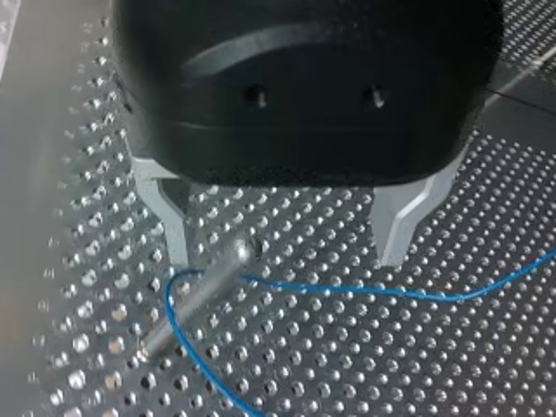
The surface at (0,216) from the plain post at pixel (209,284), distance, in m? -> 0.169
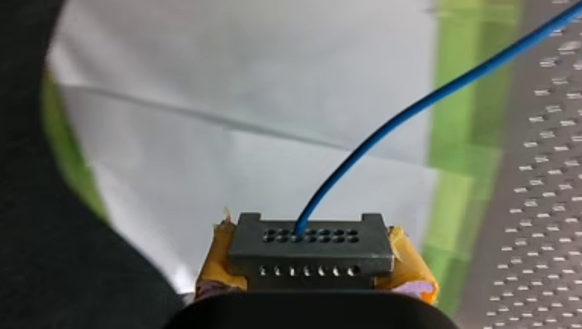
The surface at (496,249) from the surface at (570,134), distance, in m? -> 0.118
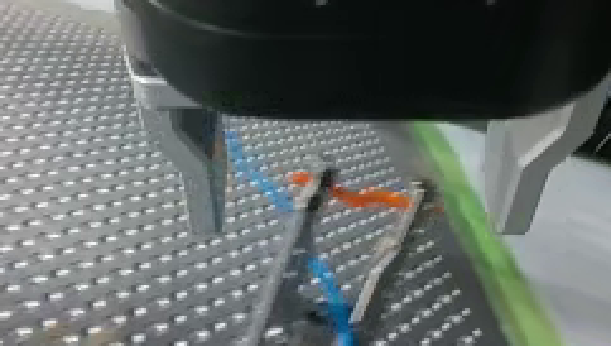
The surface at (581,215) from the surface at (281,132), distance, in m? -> 0.314
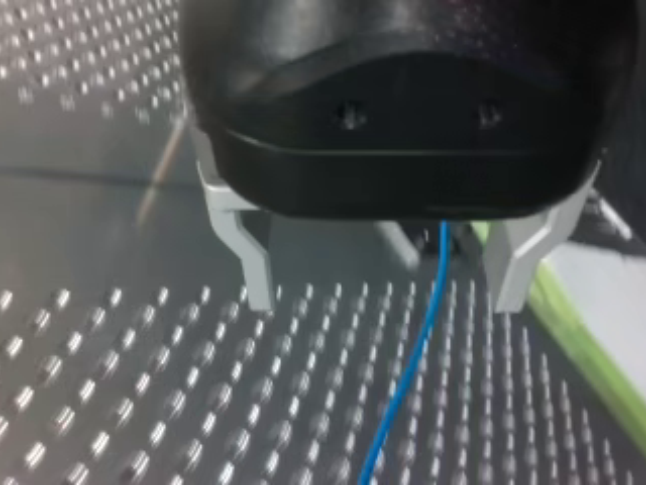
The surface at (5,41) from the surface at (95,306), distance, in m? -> 0.175
